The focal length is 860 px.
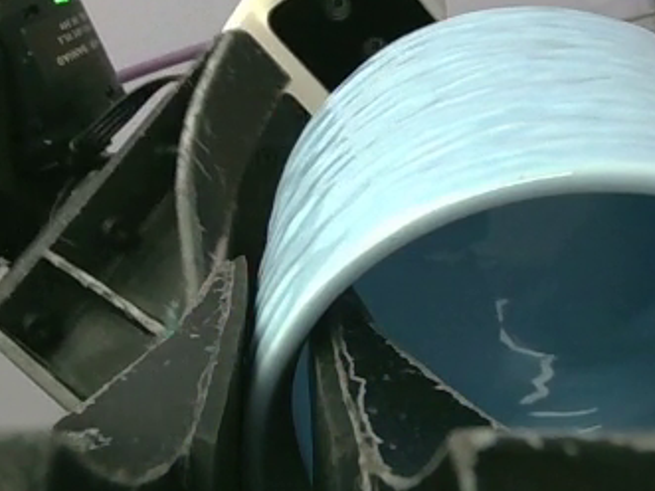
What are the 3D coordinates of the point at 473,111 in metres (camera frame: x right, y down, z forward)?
(0.019, -0.018, 0.114)

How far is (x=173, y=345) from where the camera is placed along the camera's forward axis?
0.338 feet

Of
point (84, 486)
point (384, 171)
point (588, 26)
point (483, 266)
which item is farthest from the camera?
point (483, 266)

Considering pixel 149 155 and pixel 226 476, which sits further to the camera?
pixel 149 155

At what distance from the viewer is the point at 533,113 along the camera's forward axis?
0.110m

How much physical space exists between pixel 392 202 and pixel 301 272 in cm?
1.5

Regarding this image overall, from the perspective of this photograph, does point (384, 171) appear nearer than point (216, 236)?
Yes

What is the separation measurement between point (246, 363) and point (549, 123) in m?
0.049

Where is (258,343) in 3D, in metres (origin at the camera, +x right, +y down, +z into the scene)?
(-0.009, 0.013, 0.114)

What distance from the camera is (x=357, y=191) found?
4.44 inches

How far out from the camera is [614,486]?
0.034 metres

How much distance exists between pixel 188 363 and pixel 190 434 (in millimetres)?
20

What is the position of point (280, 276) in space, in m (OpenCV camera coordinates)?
(-0.007, 0.004, 0.117)

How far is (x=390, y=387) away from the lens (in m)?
0.091

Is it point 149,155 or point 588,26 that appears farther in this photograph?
point 149,155

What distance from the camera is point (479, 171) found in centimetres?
10.2

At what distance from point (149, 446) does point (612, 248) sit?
0.121m

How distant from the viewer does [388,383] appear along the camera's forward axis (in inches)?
3.65

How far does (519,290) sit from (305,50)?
0.395 feet

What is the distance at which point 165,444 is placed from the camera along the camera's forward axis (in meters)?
0.074

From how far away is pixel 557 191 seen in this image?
0.099 metres

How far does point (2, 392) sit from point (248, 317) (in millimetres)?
722

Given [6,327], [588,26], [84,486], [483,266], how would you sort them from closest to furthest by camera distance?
1. [84,486]
2. [588,26]
3. [483,266]
4. [6,327]
